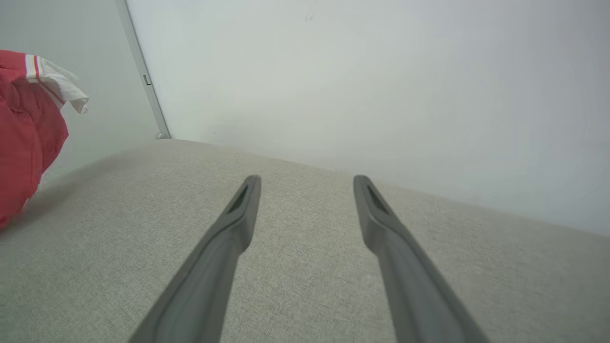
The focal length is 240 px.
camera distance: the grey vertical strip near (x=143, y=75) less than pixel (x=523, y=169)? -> no
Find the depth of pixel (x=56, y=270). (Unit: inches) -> around 9.5 inches
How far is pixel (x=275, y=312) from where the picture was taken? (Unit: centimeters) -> around 19.9 centimeters
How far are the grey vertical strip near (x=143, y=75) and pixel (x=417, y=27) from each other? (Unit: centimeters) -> around 89.0 centimeters
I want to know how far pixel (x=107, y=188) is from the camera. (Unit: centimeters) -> around 38.2 centimeters
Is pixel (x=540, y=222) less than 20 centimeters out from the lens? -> no
